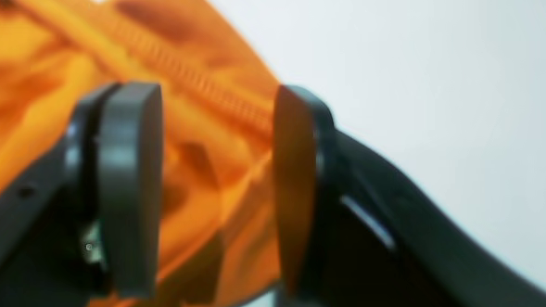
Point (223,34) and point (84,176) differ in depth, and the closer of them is point (84,176).
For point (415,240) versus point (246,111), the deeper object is point (246,111).
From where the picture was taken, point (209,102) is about 0.152 metres away.
